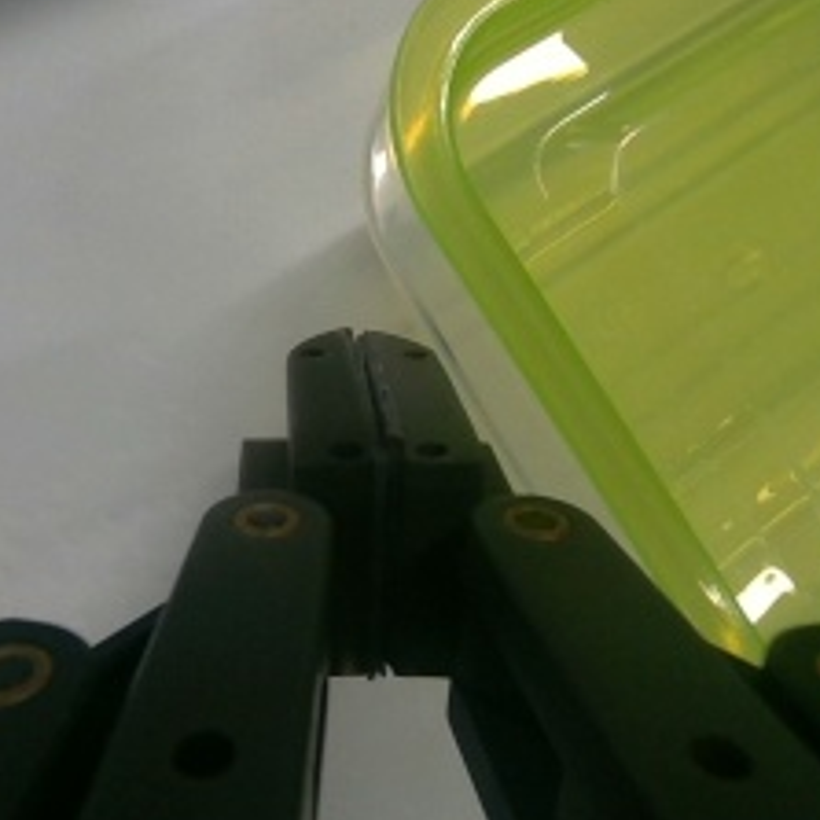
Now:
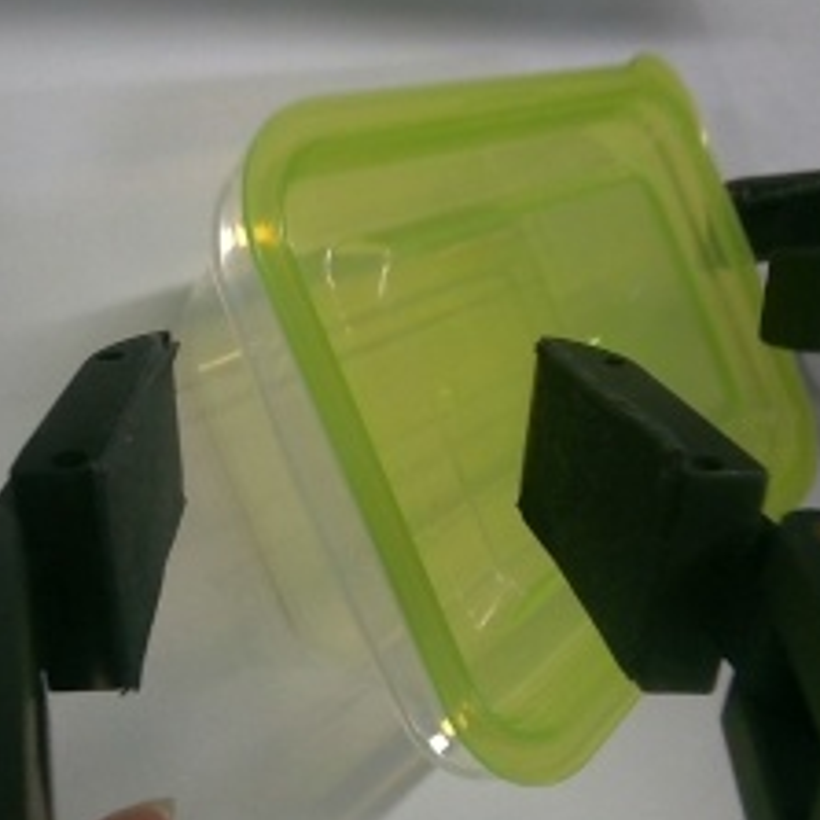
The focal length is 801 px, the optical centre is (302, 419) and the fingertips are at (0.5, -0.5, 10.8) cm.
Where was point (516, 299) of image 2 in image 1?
out of view
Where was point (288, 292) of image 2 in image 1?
[460, 221]
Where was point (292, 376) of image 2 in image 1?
[478, 324]
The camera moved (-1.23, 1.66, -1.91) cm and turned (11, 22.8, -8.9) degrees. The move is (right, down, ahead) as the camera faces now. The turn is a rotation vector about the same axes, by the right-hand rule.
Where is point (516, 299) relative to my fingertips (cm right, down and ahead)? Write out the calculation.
Match in image 1: out of view, so can't triangulate
Depth ≈ 20.9 cm
Right of the camera = (x − centre x) × depth / focal length = (516 − 302) × 20.9 / 801 = 5.6 cm
Down from the camera = (y − centre y) × depth / focal length = (299 − 419) × 20.9 / 801 = -3.1 cm
From the fingertips = (right, down, depth) − fingertips = (5.6, -3.1, 20.9) − (0.5, -0.5, 10.8) = (5.1, -2.6, 10.1) cm
Between the fingers? no
